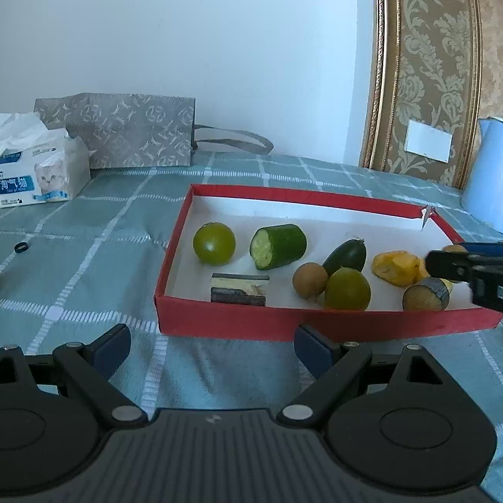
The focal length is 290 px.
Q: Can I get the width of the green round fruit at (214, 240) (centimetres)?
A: 3.5
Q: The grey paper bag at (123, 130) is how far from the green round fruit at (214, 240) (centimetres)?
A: 31.9
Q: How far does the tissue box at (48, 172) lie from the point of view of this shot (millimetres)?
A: 327
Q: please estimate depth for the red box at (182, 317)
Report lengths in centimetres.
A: 17.1
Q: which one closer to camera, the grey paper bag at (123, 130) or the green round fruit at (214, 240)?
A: green round fruit
